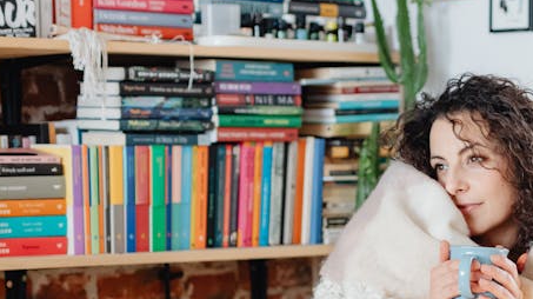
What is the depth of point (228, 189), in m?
2.943
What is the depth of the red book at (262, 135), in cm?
301.2
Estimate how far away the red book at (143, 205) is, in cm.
279.9
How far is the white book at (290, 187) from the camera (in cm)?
304.7
